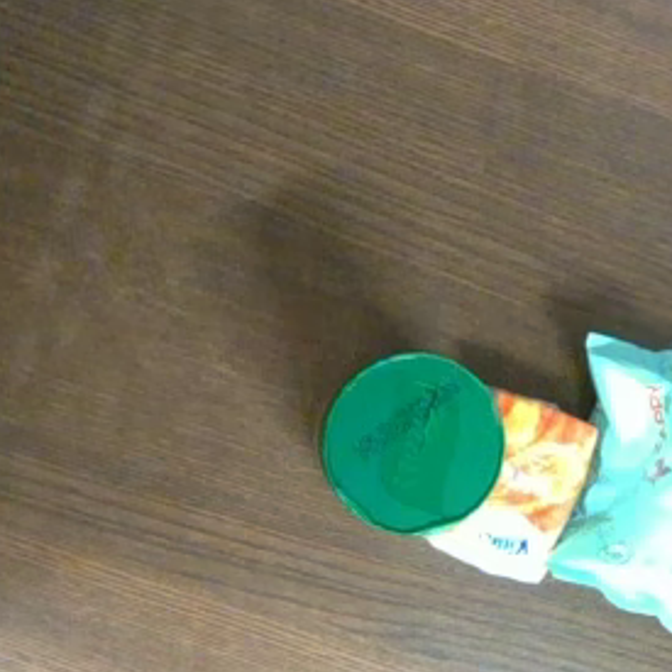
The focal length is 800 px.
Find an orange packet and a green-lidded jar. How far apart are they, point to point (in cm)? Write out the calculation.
Orange packet: at (504, 538), depth ~ 34.0 cm
Green-lidded jar: at (411, 428), depth ~ 28.6 cm
Gap in the image plane ~ 6.6 cm
Depth gap = 34.0 - 28.6 = 5.4 cm
Distance = sqrt(gap in the image plane**2 + depth gap**2) = sqrt(6.6**2 + 5.4**2) = 8.5 cm
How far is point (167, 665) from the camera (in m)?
0.365
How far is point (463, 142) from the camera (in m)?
0.367
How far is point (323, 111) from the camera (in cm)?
36.5
